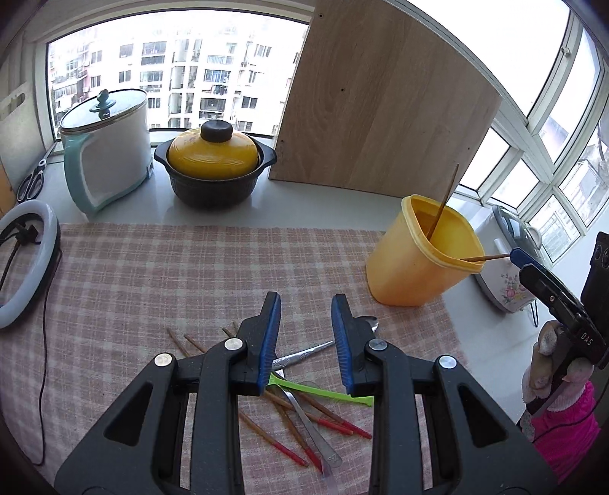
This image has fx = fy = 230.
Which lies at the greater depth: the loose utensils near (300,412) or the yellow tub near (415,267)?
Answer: The yellow tub
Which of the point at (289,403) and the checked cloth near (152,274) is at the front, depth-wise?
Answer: The point at (289,403)
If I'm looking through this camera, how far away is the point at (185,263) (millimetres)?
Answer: 283 millimetres
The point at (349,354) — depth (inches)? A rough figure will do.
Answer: 3 inches
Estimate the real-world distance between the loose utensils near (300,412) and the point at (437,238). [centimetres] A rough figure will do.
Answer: 33 centimetres
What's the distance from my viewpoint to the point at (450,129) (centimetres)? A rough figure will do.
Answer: 44 centimetres
